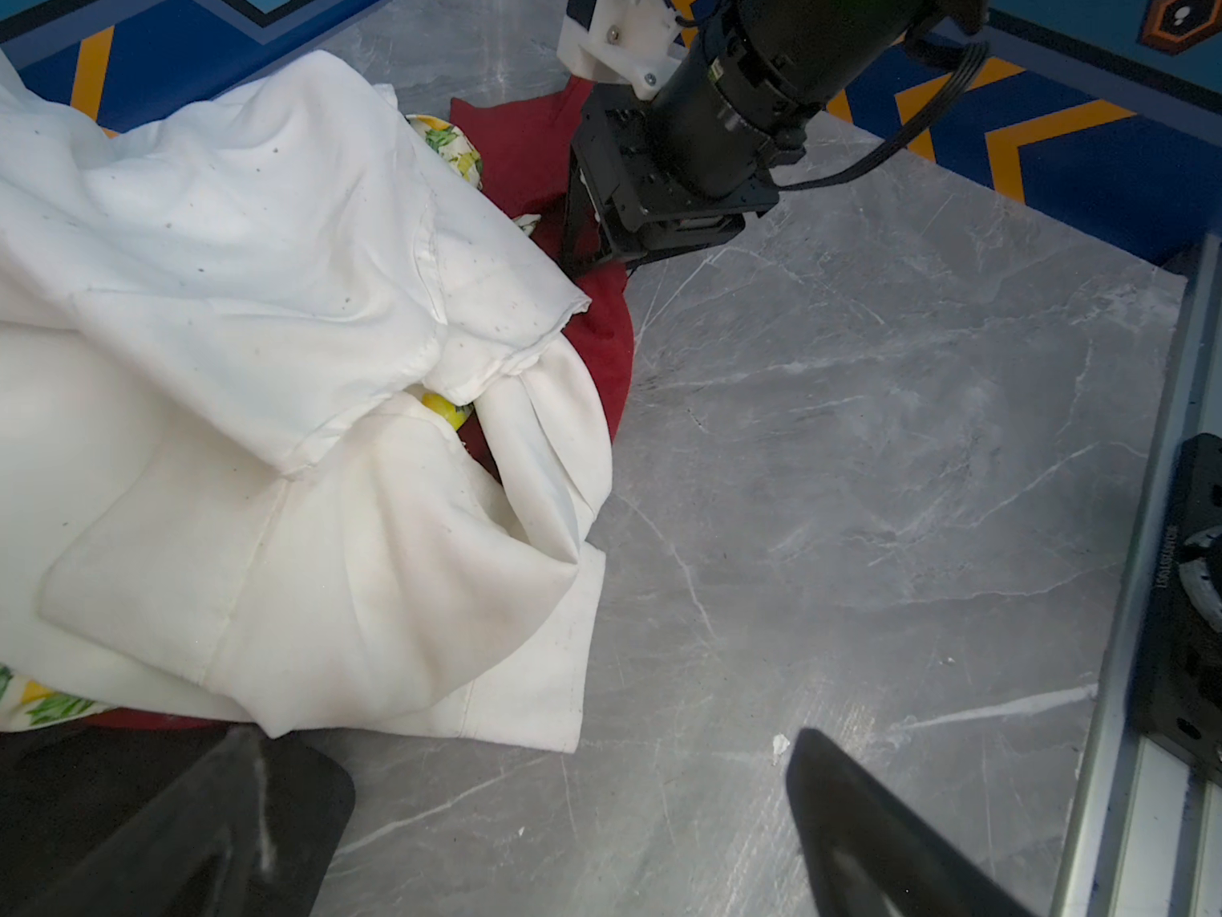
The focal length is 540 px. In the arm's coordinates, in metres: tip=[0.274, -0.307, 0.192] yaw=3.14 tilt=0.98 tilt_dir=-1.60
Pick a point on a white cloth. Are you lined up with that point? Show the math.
White cloth: pixel (143, 477)
Spot straight below the gripper: (515, 776)
Gap right in the picture ~ -0.135 m
Gap up in the picture ~ 0.089 m
Picture right, in the arm's axes = (cos(yaw), sin(yaw)) = (cos(3.14), sin(3.14)) = (-1.000, 0.002)
Picture up, in the arm's axes = (-sin(yaw), cos(yaw)) = (-0.002, -1.000)
Move = gap right * picture right + gap up * picture up = -0.135 * (-1.000, 0.002) + 0.089 * (-0.002, -1.000) = (0.135, -0.089) m
Target = tip + move = (0.274, -0.307) + (0.135, -0.089) = (0.409, -0.396) m
Length of the move = sqrt(0.135**2 + (-0.089)**2) = 0.162 m
Lined up (within 0.02 m)? 0.162 >= 0.02, so no
